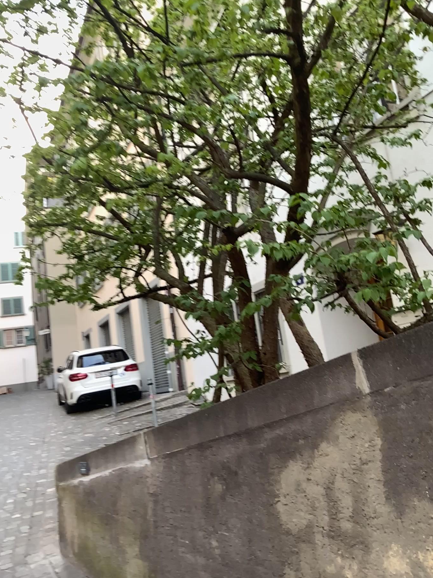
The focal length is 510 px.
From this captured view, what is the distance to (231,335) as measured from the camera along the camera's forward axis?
218cm

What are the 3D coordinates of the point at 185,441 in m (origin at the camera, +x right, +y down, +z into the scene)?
(-0.15, 0.73, 2.48)

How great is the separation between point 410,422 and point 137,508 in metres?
1.82

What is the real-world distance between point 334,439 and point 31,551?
3.06m

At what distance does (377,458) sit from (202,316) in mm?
1062

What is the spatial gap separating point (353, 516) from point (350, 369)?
465 mm

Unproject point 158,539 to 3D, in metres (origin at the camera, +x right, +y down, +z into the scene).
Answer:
(-0.29, 1.27, 2.63)

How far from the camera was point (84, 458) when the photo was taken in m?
3.42

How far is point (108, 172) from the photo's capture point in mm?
2565

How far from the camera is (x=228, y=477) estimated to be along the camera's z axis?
7.23 feet

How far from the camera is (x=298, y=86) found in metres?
2.02

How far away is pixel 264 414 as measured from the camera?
2039mm

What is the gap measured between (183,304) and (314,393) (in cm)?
85

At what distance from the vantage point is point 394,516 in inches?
60.6

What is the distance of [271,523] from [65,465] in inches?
80.3

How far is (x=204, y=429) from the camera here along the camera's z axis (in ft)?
7.74

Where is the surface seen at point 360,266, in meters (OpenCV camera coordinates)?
(0.46, -0.07, 1.64)

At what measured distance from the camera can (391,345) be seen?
5.17ft
